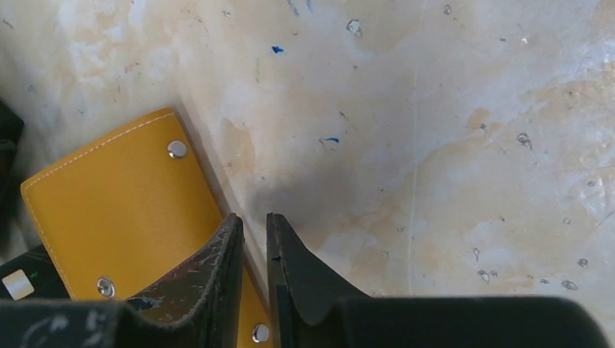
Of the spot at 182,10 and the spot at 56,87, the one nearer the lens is the spot at 182,10.
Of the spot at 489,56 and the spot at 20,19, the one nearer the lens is the spot at 489,56.
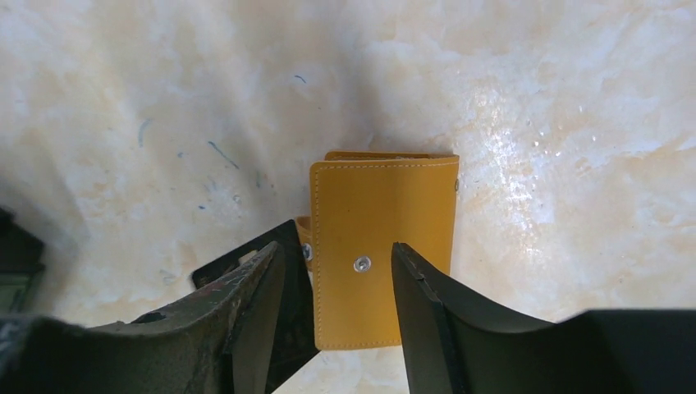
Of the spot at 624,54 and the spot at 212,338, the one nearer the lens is the spot at 212,338.
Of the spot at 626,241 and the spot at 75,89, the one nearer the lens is the spot at 626,241.
